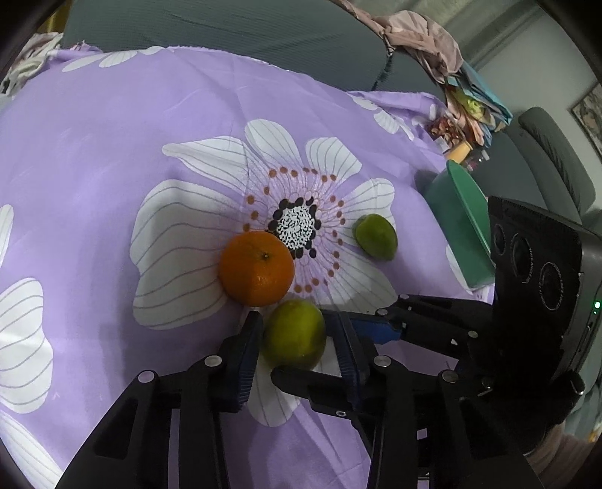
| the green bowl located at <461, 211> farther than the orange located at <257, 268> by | 4.1 in |
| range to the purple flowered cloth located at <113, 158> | 4.6 in |
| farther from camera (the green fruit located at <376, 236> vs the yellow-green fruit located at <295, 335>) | the green fruit |
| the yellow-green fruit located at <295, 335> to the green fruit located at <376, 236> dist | 4.6 in |
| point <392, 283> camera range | 8.1 in |
